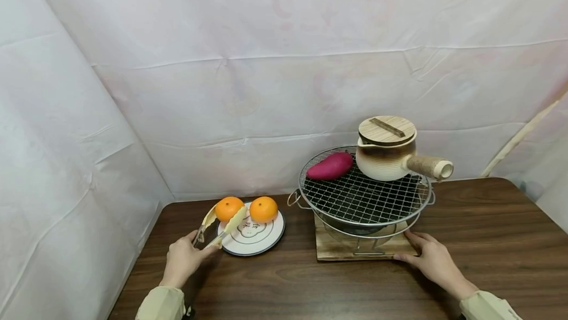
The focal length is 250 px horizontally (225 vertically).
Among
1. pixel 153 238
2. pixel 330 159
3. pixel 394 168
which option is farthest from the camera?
pixel 153 238

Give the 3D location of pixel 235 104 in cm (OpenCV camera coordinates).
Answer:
(-10.2, -12.9, 52.8)

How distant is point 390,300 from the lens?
0.481 metres

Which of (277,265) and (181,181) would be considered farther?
(181,181)

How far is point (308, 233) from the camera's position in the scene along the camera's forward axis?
634 mm

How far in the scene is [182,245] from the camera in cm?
51.1

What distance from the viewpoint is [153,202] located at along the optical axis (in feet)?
2.335

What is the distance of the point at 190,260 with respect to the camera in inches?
19.39

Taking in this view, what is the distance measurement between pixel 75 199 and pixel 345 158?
50.2 cm

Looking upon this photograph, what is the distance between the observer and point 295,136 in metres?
0.599

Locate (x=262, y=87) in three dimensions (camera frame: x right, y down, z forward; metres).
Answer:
(-0.044, -0.159, 0.502)

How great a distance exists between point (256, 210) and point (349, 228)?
236 millimetres

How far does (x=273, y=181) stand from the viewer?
70.3 cm

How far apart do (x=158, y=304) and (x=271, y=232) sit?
28.9 centimetres

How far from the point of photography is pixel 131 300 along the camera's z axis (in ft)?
1.828

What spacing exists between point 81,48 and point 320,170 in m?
0.488

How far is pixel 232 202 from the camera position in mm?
633

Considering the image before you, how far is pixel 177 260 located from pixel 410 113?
58.0 centimetres

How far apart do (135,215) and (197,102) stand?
345mm

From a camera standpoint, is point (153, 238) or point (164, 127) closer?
point (164, 127)

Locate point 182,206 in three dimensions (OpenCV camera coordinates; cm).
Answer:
(-31.4, 16.0, 77.3)

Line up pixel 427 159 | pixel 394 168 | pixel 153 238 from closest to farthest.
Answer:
pixel 427 159 < pixel 394 168 < pixel 153 238

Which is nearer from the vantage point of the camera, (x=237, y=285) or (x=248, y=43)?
(x=248, y=43)
